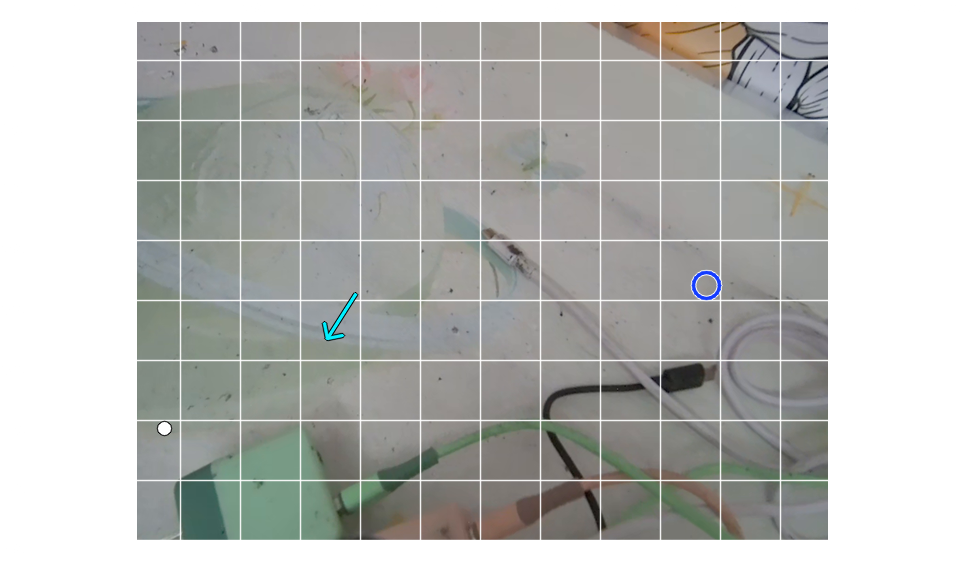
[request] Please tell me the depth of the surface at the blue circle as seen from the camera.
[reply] The distance from the camera to the surface at the blue circle is 23.5 centimeters.
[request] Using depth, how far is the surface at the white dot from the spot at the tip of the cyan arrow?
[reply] From the surface at the white dot to the spot at the tip of the cyan arrow it is 7.0 centimeters.
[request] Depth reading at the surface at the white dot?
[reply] Measured from the camera, the surface at the white dot is 17.1 centimeters away.
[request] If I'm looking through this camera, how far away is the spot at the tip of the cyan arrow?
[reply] The photo places the spot at the tip of the cyan arrow at a depth of 19.7 centimeters.
